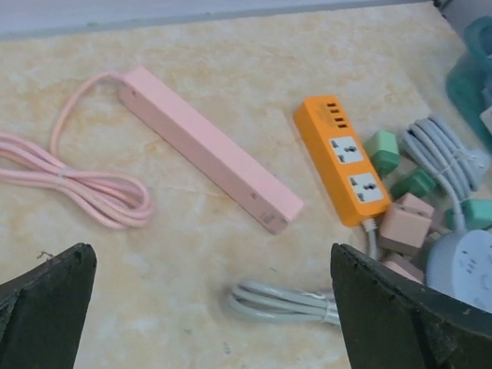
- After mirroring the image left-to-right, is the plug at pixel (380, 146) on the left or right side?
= left
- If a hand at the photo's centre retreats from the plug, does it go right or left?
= left
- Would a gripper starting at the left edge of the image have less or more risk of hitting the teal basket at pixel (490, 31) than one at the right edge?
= less
